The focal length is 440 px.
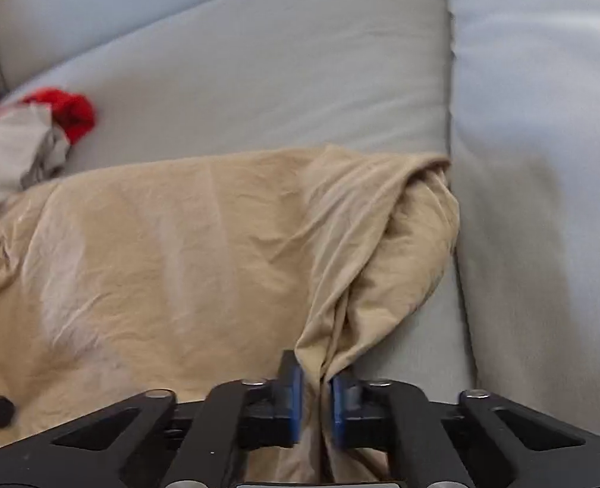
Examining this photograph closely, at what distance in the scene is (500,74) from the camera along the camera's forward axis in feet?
0.743

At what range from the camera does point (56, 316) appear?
0.196m

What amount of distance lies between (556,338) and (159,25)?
1.984ft

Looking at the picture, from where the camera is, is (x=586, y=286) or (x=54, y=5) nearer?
(x=586, y=286)

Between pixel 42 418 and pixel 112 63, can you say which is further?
pixel 112 63

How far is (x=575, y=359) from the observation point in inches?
5.24

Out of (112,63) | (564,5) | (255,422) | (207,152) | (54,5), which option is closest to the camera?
(255,422)

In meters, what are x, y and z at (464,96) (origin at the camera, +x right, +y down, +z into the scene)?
(0.101, -0.094, 0.254)

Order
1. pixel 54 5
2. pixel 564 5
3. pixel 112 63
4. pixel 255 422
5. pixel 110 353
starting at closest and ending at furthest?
pixel 255 422 < pixel 110 353 < pixel 564 5 < pixel 112 63 < pixel 54 5

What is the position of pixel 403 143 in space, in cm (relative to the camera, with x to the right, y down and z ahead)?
(6.2, -6.2, 25.9)

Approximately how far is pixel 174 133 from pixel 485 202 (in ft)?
0.840

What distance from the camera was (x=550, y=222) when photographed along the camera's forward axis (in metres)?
0.164

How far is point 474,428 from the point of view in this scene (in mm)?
75

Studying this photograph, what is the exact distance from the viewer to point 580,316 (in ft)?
0.451

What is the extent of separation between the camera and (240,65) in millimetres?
381

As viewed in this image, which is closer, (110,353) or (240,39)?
(110,353)

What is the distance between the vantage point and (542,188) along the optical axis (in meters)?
0.174

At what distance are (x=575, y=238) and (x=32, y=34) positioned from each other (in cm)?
89.7

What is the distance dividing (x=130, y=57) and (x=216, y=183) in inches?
17.10

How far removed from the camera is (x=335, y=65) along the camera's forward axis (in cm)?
33.2

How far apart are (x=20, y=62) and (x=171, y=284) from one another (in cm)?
82.3

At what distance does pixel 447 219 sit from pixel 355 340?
2.09 inches

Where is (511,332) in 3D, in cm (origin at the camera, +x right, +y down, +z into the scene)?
(8.3, 3.5, 15.9)
